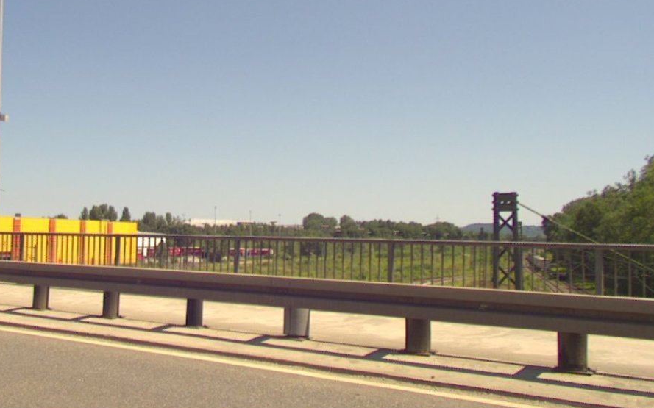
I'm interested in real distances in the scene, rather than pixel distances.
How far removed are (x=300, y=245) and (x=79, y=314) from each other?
333 cm

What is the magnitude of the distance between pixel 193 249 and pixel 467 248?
4.23m

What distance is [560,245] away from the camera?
9420 mm

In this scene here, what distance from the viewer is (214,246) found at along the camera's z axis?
37.9 feet

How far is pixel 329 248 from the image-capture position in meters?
10.9

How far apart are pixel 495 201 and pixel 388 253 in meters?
3.66

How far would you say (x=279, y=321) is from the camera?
9.29 m

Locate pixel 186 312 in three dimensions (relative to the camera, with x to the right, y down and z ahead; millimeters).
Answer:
(-1919, 1463, 9988)

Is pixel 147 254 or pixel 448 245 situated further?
pixel 147 254

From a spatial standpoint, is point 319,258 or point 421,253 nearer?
point 421,253

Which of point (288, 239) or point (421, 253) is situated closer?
point (421, 253)

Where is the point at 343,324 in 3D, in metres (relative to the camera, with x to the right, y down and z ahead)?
(0.17, 1.41, 9.10)

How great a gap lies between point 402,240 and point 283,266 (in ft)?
5.95

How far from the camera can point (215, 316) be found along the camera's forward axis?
31.7ft

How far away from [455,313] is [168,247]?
636cm

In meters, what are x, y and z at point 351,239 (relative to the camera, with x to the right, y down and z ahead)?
(0.31, 0.48, 10.59)

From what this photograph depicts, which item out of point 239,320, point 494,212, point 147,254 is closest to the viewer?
point 239,320

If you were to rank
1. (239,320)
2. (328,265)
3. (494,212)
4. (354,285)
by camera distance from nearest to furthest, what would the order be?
(354,285), (239,320), (328,265), (494,212)

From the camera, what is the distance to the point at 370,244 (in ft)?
34.3

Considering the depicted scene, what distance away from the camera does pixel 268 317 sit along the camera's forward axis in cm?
965

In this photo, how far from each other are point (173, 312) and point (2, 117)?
7.10 m

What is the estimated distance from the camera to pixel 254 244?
11.3 meters

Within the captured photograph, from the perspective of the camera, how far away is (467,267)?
392 inches
